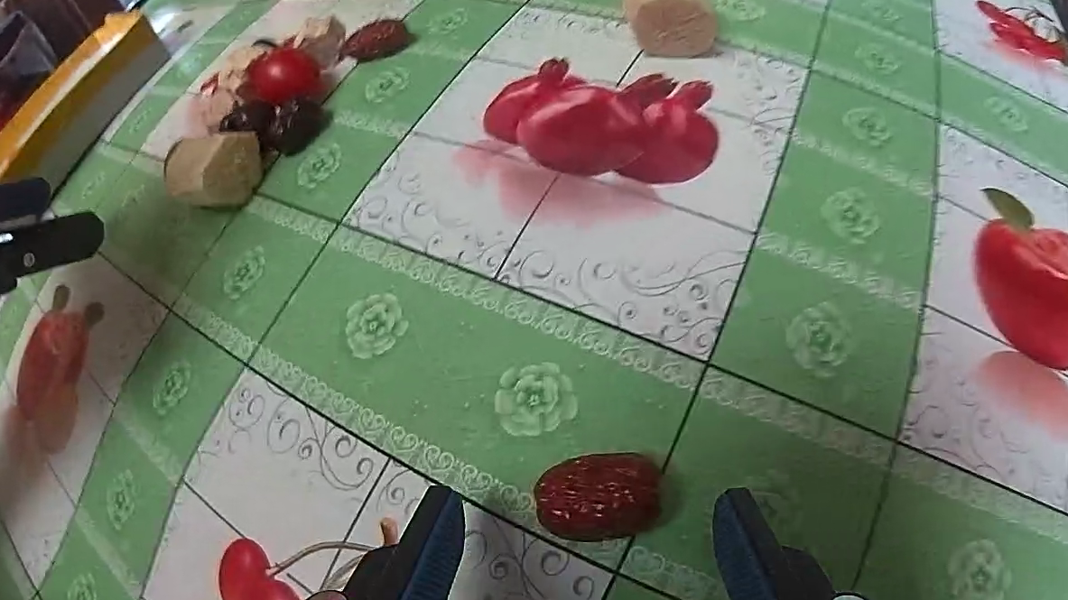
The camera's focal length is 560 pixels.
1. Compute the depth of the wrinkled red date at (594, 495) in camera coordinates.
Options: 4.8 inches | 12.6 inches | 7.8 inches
4.8 inches
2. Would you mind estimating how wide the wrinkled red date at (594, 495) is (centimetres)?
2.0 centimetres.
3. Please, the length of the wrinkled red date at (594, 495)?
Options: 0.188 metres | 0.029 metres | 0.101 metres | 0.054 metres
0.029 metres
